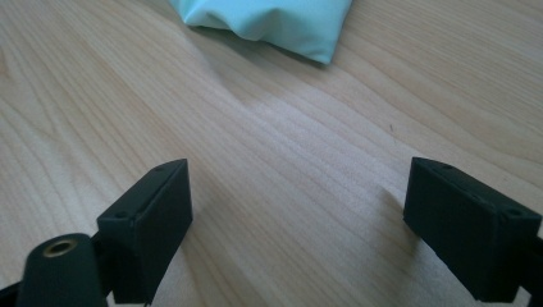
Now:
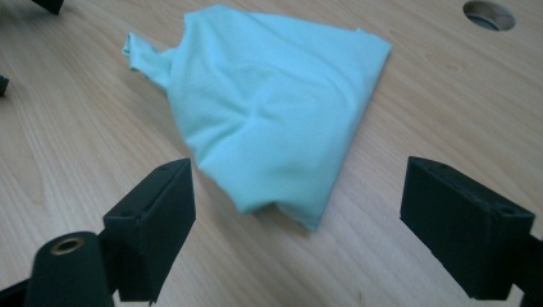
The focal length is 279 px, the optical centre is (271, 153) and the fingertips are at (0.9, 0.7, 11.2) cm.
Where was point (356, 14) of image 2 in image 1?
out of view
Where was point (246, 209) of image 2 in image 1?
[243, 25]
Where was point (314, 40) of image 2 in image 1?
out of view
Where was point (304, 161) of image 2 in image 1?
out of view
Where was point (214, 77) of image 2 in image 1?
out of view
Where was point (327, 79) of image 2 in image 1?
out of view
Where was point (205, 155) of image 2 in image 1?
[191, 4]
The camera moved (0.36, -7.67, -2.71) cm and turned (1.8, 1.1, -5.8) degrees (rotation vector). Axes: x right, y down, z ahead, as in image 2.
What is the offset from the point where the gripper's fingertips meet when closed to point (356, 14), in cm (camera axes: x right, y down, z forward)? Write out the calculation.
Match in image 1: out of view, so can't triangulate
Depth ≈ 26.5 cm
Right of the camera ≈ 8.2 cm
Down from the camera ≈ -13.3 cm
From the fingertips = (right, down, depth) - fingertips = (8.2, -13.3, 26.5) - (0.9, 0.7, 11.2) = (7.3, -14.0, 15.3) cm
If I closed now, would that point be between the fingertips? no
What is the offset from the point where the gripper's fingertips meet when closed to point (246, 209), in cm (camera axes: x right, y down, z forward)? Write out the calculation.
Match in image 1: (243, 25)
Lens distortion: small
With the camera's turn undone = (243, 25) rotated by (-1.8, -1.1, 5.8) degrees = (251, 33)
Shift in y = 33 - 209 = -176 px
Pixels from centre = 33 - 153 = -120 px
Depth = (focal length · move down - pixels from centre · move ahead) / shift = (279 · (-7.67) - (-120) · (-2.71)) / (-176) = (-2139.93 - 325.2) / (-176) = -2465.13 / (-176) = 14.0 cm
Right of the camera = (x - centre x) · depth / focal length = (246 - 271) · 14.0 / 279 = -1.3 cm
Down from the camera = (y - centre y) · depth / focal length = (209 - 153) · 14.0 / 279 = 2.8 cm
From the fingertips = (right, down, depth) - fingertips = (-1.3, 2.8, 14.0) - (0.9, 0.7, 11.2) = (-2.2, 2.1, 2.8) cm
If I closed now, would that point be between the fingertips? no
